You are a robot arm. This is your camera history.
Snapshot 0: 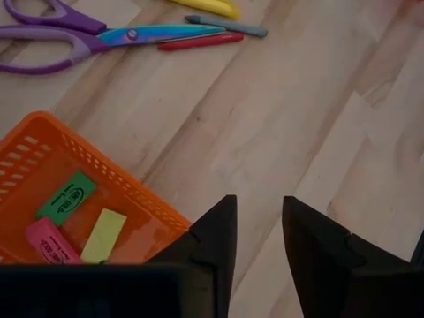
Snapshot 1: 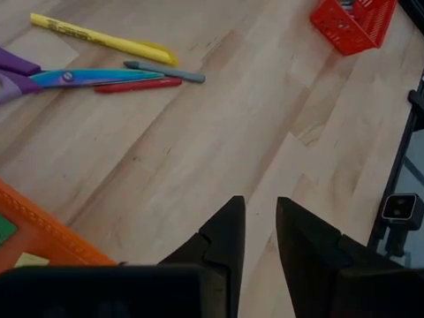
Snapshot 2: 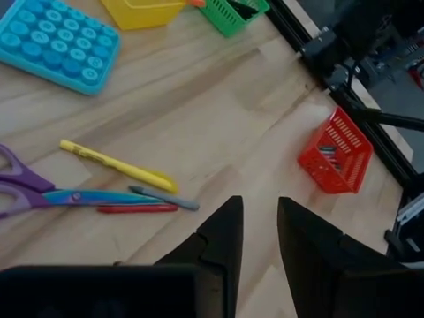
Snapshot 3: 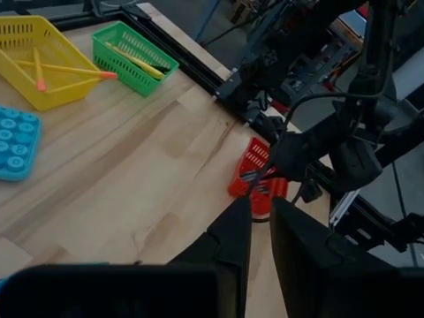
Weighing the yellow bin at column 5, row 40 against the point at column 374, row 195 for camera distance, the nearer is the yellow bin at column 5, row 40.
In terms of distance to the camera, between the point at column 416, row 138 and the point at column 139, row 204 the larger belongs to the point at column 416, row 138.
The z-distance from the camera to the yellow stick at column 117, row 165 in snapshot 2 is thirty-three centimetres.
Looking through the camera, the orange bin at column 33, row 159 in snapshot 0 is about twenty-two centimetres away.
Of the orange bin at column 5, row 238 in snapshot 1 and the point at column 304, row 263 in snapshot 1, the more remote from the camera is the orange bin at column 5, row 238 in snapshot 1.
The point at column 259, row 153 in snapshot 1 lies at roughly thirty-five centimetres from the camera.
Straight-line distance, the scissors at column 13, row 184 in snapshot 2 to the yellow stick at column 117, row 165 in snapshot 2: ten centimetres.
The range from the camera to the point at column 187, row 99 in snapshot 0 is twenty-eight centimetres.
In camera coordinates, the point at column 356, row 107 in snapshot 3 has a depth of forty-three centimetres.
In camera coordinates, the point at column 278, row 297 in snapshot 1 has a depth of thirty-two centimetres.
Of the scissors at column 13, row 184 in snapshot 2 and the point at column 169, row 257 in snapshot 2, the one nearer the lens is the point at column 169, row 257 in snapshot 2.
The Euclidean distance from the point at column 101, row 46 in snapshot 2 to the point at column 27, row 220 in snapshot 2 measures twenty-two centimetres.
